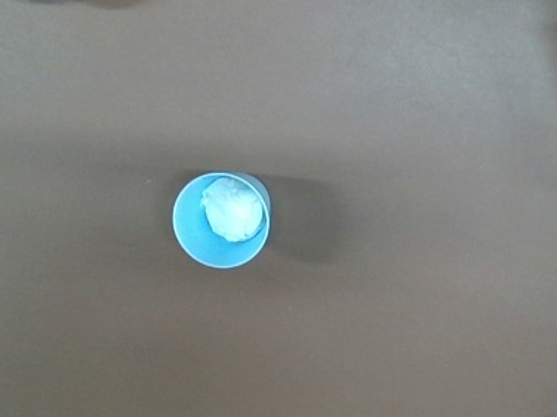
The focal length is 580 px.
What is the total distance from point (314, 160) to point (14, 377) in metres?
0.380

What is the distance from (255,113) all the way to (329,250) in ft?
0.464

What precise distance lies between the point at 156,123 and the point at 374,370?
0.309m

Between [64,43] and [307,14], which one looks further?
[64,43]

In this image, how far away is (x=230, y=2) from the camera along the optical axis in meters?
0.499

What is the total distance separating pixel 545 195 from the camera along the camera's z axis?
0.494 metres

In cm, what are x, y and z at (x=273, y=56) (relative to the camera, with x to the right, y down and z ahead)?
(-0.4, -13.1, 50.3)

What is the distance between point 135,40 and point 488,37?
30.4 centimetres

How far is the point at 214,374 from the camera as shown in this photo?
56.8cm

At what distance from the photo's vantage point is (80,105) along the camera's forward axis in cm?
53.2

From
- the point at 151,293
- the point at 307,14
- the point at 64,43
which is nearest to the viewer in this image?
the point at 307,14

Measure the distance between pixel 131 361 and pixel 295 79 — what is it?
0.319 metres

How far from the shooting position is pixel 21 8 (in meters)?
0.523

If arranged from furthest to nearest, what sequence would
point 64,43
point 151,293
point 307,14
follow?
point 151,293
point 64,43
point 307,14

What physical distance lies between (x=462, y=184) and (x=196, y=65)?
25.8 centimetres

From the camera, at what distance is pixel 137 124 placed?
529 mm

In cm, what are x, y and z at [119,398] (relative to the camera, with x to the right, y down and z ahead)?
(-16.1, 19.3, 58.6)

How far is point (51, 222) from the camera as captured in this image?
1.831 feet

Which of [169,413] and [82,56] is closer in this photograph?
[82,56]

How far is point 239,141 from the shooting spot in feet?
1.708

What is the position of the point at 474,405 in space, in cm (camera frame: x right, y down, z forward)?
(19.2, 19.3, 54.1)

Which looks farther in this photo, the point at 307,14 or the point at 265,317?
the point at 265,317

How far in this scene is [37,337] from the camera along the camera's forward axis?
1.915 ft
